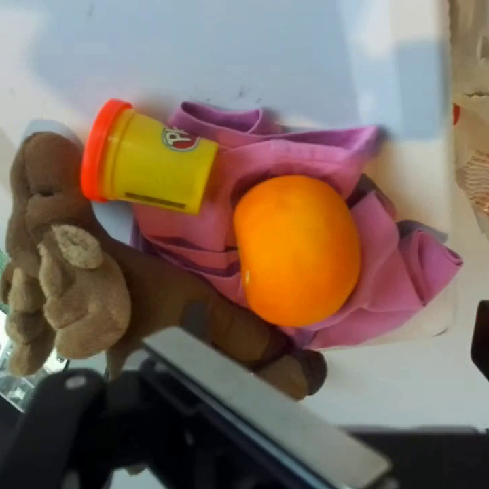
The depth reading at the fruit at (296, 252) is 22.3 centimeters.
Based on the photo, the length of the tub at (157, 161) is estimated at 5.8 centimeters.
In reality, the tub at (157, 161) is 4.1 centimeters wide.
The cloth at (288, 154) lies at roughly 24.6 centimeters from the camera.
